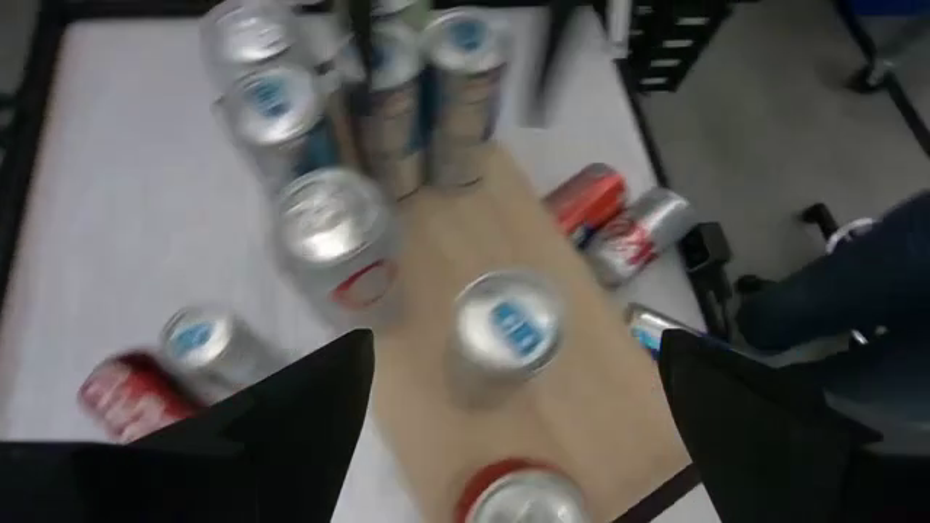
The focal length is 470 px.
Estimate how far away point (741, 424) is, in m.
0.08
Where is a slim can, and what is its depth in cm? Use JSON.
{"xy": [337, 238], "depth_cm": 23.2}
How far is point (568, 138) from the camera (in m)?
0.60
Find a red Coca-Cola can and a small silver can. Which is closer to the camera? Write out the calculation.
Red Coca-Cola can: at (131, 394), depth ~ 38.0 cm
Small silver can: at (509, 318), depth ~ 21.2 cm
Comparison: 21.2 < 38.0
Answer: small silver can
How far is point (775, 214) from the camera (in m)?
1.60
